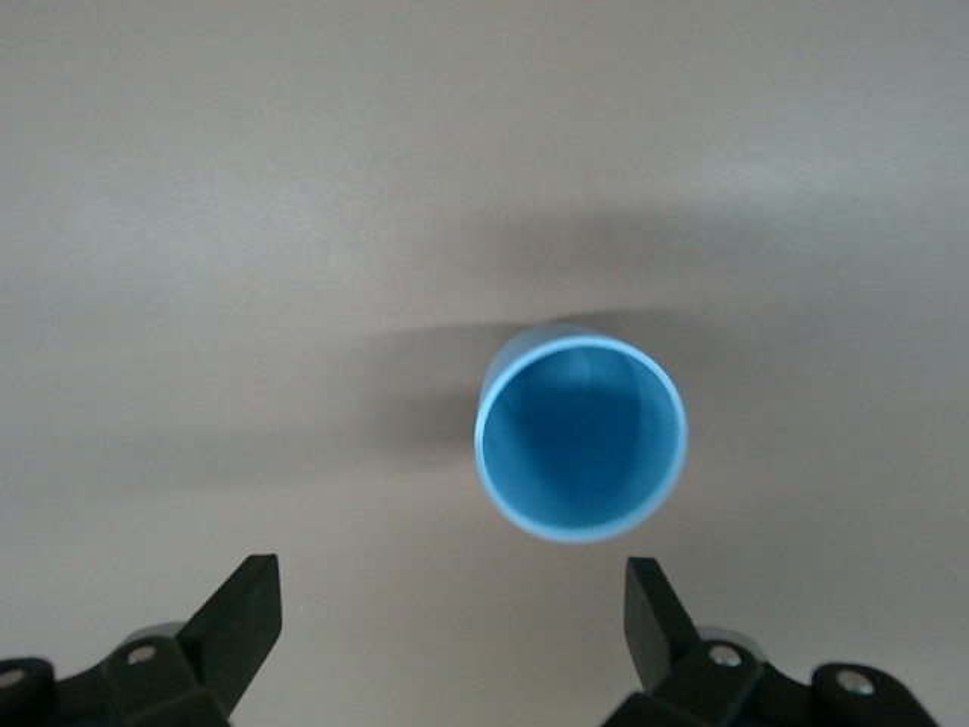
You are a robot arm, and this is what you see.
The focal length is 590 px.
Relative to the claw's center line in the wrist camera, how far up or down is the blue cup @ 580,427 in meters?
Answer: 0.020 metres up
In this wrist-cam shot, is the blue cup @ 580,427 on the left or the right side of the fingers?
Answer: right
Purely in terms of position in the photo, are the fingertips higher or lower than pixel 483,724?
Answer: higher
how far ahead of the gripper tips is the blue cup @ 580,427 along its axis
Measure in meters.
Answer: 0.144 metres
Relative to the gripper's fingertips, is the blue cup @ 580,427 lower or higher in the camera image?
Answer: higher
